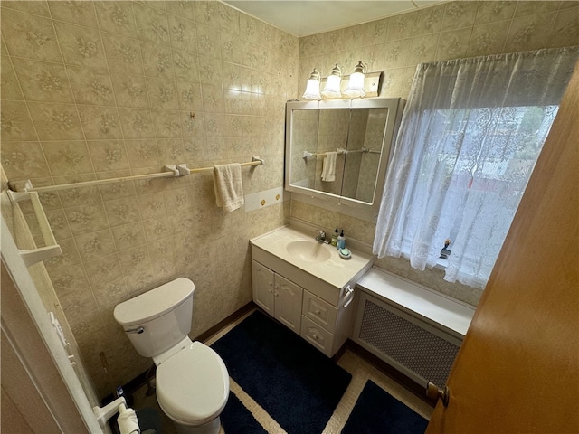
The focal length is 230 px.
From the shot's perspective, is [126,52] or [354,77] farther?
[354,77]

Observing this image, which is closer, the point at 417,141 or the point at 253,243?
the point at 417,141

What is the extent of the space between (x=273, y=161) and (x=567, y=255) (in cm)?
173

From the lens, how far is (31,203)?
97 centimetres

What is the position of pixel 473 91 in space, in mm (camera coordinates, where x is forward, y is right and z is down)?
(1119, 894, -609)

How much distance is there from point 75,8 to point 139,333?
59.6 inches

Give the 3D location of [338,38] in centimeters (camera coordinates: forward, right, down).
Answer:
(156, 33, -121)

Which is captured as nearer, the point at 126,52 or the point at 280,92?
the point at 126,52

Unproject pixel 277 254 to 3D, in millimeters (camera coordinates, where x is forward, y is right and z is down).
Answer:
(1784, -95, 291)

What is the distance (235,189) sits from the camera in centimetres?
160

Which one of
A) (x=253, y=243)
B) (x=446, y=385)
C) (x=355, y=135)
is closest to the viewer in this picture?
(x=446, y=385)

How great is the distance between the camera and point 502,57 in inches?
41.2

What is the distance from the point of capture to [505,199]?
1.11 meters

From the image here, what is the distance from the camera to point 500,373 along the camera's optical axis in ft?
1.56

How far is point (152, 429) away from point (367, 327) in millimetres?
1446

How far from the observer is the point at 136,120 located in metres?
1.16

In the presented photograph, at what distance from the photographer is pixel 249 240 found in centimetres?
196

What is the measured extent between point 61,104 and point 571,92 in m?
1.65

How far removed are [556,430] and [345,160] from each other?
5.30 feet

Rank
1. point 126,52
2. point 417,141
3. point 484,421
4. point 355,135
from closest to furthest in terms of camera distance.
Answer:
point 484,421 < point 126,52 < point 417,141 < point 355,135

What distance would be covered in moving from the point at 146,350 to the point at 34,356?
1225 mm

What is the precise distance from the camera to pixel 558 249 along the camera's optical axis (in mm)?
388

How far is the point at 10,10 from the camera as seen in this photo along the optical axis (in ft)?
2.65
